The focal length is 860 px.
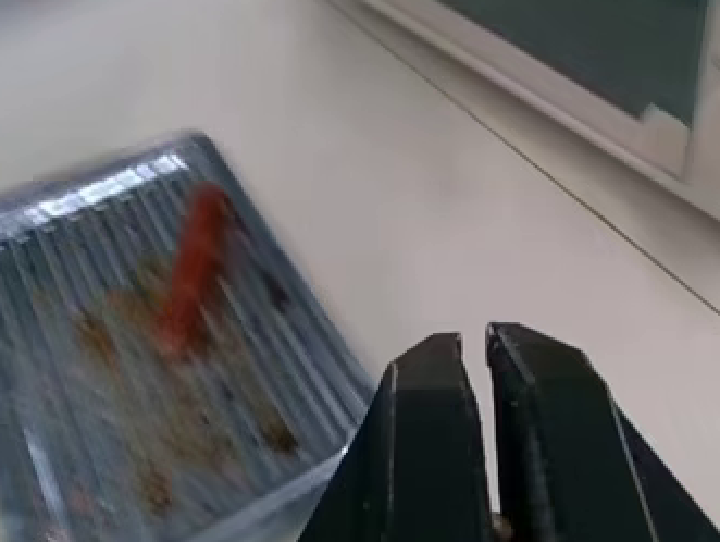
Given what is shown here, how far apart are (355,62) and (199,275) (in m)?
0.180

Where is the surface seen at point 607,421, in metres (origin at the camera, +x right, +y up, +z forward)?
(0.021, -0.013, 0.072)

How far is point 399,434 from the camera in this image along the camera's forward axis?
0.072 metres

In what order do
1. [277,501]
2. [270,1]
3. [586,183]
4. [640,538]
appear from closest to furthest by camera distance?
1. [640,538]
2. [277,501]
3. [586,183]
4. [270,1]

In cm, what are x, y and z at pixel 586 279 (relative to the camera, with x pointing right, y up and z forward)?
(9.8, -0.4, 36.8)

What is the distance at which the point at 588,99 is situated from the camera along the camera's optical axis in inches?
14.42

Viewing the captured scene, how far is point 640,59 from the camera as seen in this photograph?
1.070 feet

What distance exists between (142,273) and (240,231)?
47mm

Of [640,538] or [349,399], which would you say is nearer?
[640,538]

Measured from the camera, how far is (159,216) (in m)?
0.417

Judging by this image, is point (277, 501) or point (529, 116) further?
point (529, 116)

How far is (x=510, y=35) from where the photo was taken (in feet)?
1.271

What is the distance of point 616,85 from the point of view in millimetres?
347

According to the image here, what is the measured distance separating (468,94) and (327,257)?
12.7 cm

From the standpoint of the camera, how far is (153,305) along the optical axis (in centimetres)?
38.4

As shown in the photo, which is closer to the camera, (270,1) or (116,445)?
(116,445)

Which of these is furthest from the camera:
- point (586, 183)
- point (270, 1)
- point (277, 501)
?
point (270, 1)

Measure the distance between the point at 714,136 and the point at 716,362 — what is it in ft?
0.292

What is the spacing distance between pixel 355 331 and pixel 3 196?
0.196 m

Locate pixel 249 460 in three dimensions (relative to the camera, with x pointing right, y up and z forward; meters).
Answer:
(-0.041, -0.072, 0.330)

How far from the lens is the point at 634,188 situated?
0.393 metres

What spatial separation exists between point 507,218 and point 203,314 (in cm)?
14.4

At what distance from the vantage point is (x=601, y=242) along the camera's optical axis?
378 mm
